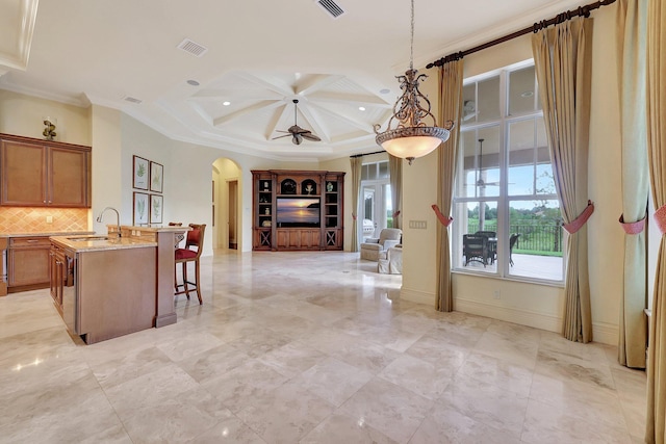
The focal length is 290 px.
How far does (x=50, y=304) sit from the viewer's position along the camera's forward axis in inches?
160

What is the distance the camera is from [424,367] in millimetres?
2406

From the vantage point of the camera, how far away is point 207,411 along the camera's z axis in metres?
1.86

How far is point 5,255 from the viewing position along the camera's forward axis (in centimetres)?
441

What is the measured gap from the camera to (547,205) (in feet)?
11.0

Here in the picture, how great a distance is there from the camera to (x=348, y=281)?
18.2 ft

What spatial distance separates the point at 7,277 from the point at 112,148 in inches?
104

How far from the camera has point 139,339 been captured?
2939 millimetres

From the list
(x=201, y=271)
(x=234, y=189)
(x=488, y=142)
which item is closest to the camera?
(x=488, y=142)

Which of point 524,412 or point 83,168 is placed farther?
point 83,168

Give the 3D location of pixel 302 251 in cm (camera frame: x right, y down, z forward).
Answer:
(-108, 102, 1009)

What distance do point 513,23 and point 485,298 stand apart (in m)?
3.27

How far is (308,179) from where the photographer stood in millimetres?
10234

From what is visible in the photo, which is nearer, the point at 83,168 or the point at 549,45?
the point at 549,45

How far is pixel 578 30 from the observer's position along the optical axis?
291 cm

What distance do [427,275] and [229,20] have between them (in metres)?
4.07

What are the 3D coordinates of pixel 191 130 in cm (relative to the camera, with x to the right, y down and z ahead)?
(-366, -238, 746)

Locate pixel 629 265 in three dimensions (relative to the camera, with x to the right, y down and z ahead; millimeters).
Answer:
(2606, 385, 2529)

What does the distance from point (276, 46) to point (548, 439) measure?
183 inches

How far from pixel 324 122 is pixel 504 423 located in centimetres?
772

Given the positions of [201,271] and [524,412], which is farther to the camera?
[201,271]

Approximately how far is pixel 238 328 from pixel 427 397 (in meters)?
2.11

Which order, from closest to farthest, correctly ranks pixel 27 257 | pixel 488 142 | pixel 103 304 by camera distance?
pixel 103 304 → pixel 488 142 → pixel 27 257
